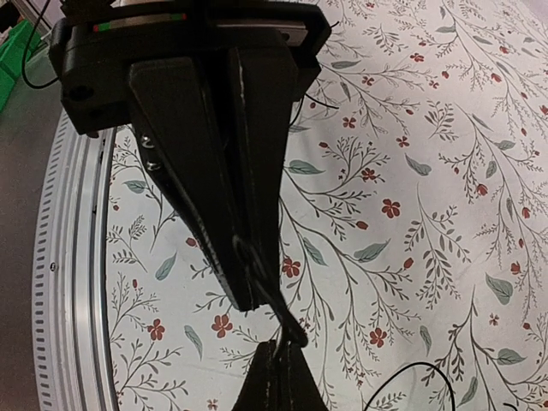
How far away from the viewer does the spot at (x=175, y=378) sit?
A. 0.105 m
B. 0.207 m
B.

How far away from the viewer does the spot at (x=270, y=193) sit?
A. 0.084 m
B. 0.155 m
A.

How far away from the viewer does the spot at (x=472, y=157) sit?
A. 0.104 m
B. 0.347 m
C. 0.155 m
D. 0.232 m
D.

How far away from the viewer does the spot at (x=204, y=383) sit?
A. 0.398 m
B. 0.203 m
B.

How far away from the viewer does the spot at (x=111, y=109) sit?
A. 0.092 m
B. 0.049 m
A.

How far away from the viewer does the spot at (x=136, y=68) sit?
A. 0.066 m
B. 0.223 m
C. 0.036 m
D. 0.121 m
A.

